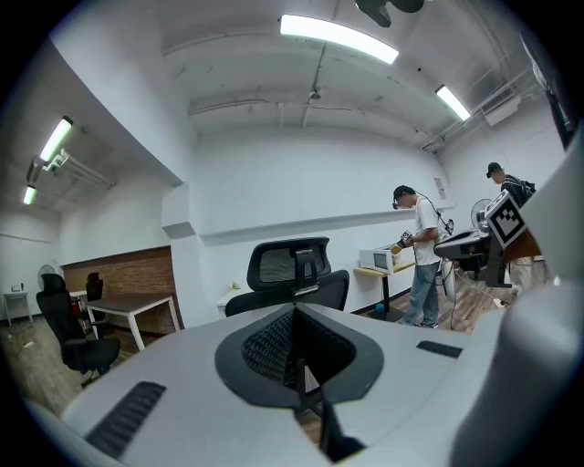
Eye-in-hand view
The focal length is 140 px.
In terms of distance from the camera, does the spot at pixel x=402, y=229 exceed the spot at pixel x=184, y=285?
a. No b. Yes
b.

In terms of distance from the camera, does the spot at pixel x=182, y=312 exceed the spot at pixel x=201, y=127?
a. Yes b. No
b.

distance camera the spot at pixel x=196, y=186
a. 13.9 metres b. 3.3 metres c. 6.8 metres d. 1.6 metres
d.

